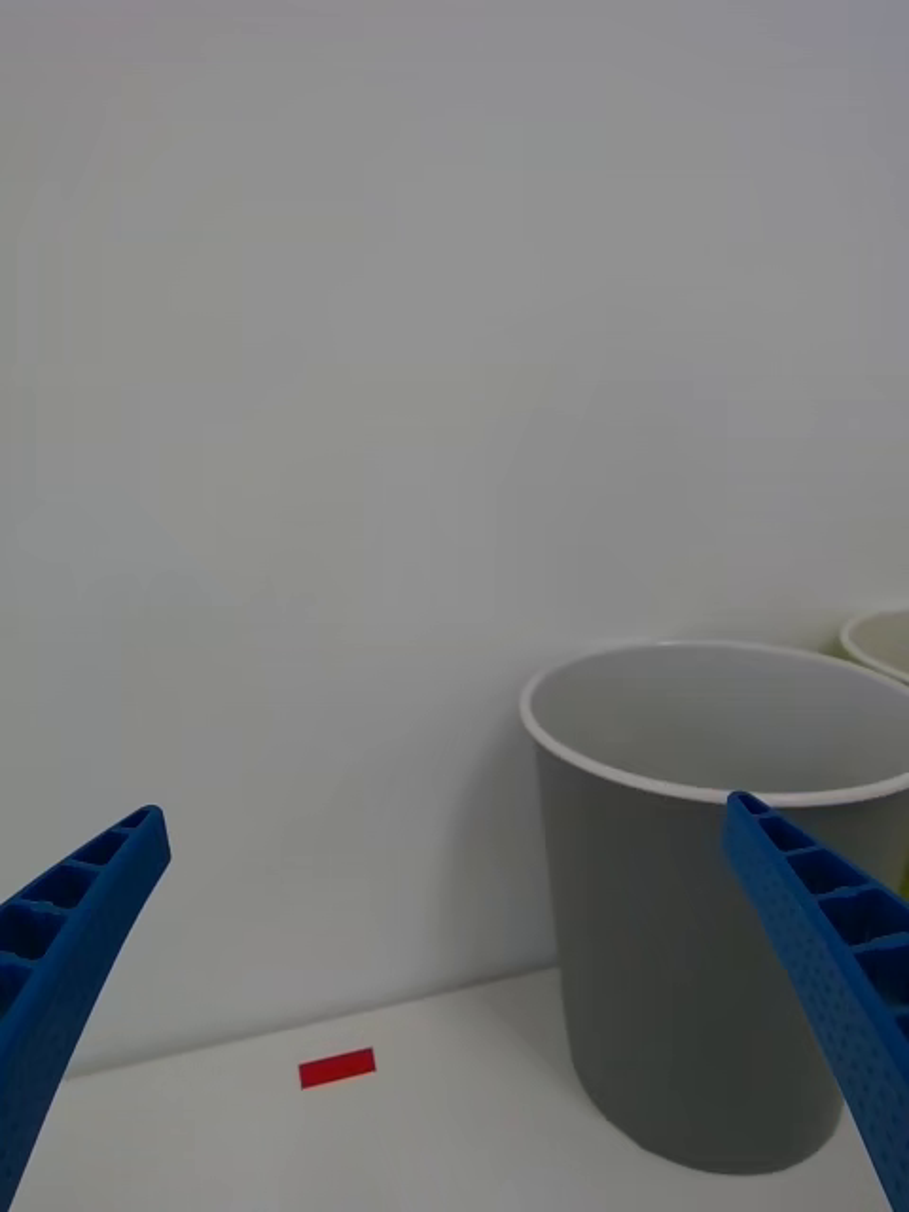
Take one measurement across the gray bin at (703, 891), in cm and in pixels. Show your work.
True size ≈ 28.9 cm
Edge pixels: (713, 642), (713, 1171)
Size in pixels = 1171 − 642 = 529 px
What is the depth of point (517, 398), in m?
0.428
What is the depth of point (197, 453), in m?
0.392
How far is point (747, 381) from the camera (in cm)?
46.3
